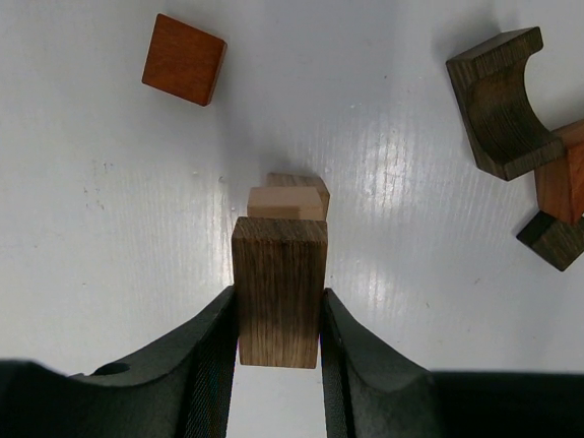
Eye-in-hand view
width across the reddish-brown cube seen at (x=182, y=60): 3cm
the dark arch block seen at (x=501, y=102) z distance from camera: 19cm
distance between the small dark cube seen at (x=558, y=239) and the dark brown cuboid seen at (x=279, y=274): 18cm
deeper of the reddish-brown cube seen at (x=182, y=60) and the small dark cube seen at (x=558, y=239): the small dark cube
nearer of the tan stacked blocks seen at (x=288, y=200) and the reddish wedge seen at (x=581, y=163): the tan stacked blocks
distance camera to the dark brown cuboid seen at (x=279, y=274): 13cm
